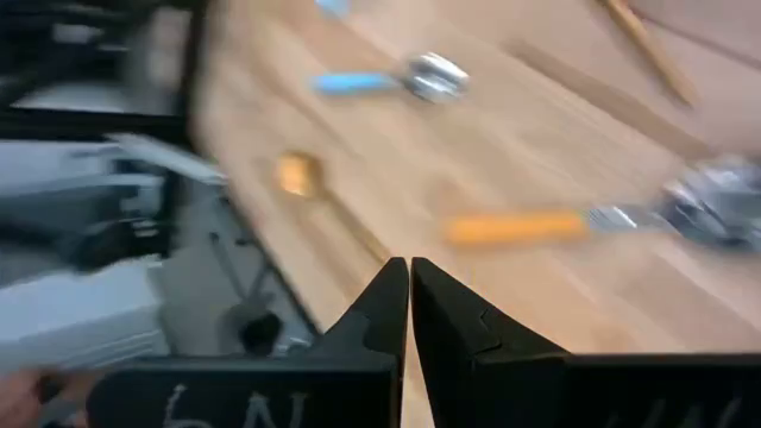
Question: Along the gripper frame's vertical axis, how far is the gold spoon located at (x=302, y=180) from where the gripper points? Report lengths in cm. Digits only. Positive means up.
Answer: -4.8

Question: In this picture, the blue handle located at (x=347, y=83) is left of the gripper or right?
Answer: left

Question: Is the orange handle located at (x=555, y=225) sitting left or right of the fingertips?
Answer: right

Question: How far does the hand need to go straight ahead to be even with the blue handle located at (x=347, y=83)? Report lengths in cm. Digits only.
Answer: 25.1

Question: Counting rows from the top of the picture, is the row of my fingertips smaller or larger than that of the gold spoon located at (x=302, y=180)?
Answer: larger

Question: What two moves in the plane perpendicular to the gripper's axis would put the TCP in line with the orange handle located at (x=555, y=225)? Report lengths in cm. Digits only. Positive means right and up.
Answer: 9.0, -3.0

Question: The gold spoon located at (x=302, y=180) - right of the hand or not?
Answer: no

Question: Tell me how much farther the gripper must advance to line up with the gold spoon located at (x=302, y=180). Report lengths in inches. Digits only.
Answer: 10.2

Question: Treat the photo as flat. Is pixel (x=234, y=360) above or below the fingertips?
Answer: below

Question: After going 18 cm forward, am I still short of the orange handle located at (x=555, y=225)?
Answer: no

